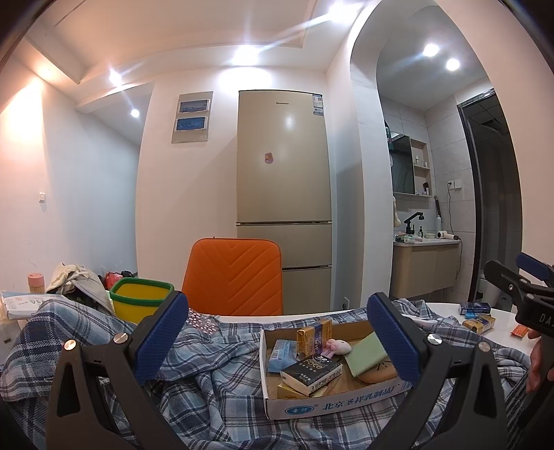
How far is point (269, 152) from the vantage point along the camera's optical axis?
43.58 inches

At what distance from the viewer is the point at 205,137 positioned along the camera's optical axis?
1.55m

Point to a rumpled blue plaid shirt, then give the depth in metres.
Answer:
(221, 374), 0.259 metres

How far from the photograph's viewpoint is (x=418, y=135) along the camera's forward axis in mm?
1770

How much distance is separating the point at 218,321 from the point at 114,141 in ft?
11.22

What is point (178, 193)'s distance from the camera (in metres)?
1.55

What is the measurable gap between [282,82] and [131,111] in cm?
192.8

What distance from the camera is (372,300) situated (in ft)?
0.35

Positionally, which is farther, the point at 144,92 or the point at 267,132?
the point at 144,92

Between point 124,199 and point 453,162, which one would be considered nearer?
point 453,162

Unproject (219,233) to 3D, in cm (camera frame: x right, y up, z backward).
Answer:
(-43.4, -2.0, -159.3)

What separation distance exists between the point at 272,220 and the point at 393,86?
1889 mm

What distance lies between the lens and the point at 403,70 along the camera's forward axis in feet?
4.12

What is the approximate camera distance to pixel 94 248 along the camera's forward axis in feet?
6.98

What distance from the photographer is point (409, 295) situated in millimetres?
1318

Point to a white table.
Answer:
(498,320)

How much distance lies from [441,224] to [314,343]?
2113mm

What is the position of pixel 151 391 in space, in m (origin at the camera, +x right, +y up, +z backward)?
(-0.156, -0.201, -0.173)

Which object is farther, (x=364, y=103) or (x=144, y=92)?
(x=144, y=92)
